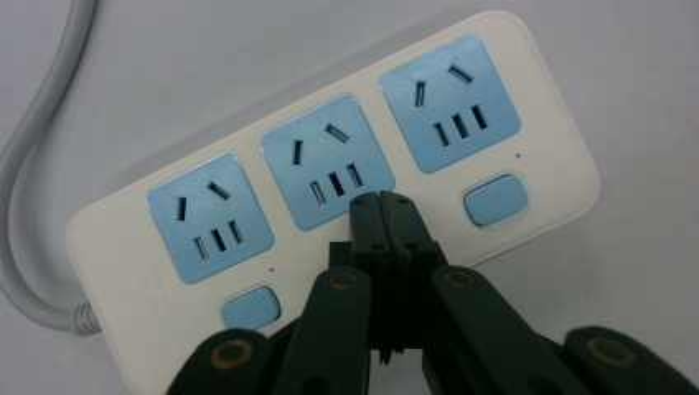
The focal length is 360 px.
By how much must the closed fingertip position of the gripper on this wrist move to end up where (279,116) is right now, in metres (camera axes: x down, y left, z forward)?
(-0.034, 0.032, 0.001)

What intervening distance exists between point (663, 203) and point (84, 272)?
0.209 metres

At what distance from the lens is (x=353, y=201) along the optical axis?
10.9 centimetres

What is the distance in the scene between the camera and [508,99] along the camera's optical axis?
0.357 feet

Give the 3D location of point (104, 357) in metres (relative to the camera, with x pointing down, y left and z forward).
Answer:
(0.067, 0.102, 0.147)

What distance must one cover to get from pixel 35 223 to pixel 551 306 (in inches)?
8.39

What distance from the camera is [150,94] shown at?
5.83 inches

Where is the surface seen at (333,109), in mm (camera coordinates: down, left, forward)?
(-28, 5, 112)

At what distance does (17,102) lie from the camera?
0.497 feet

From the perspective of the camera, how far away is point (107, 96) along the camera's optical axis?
0.490 feet

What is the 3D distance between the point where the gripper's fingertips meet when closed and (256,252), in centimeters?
4.0

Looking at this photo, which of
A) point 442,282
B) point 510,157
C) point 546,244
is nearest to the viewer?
point 442,282

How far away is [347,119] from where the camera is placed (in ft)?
0.368

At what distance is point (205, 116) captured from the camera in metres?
0.146

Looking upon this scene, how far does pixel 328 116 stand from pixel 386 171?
2.5 cm

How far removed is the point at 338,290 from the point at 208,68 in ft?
0.394

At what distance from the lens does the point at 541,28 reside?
0.454ft

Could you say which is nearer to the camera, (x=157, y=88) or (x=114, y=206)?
(x=114, y=206)

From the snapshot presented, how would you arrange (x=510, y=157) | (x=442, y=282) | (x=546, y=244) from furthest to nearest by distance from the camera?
(x=546, y=244)
(x=510, y=157)
(x=442, y=282)

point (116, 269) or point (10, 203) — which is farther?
point (10, 203)

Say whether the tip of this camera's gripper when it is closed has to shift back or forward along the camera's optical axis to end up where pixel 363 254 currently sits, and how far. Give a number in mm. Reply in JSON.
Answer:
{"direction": "back", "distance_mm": 38}

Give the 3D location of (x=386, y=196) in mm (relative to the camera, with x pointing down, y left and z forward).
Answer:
(0, -11, 108)

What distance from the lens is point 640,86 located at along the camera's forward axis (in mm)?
136

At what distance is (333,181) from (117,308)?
0.272 feet

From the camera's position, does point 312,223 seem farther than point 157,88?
No

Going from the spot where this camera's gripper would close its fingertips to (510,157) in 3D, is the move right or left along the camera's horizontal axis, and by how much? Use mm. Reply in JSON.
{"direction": "right", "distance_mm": 39}

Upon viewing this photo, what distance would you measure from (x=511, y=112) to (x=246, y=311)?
103 mm
